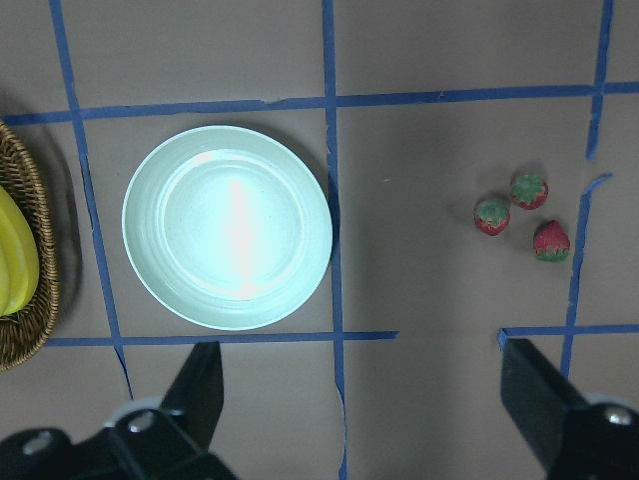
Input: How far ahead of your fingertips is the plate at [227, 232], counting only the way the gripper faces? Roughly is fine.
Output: About 300 millimetres.
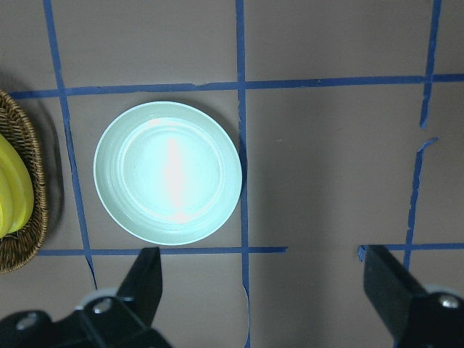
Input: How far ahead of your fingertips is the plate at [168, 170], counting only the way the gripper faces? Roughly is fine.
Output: About 310 millimetres.
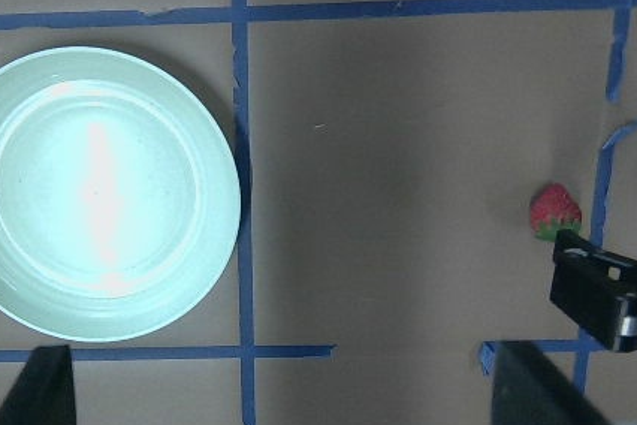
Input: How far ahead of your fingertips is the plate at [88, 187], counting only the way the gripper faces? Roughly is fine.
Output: About 312 millimetres.
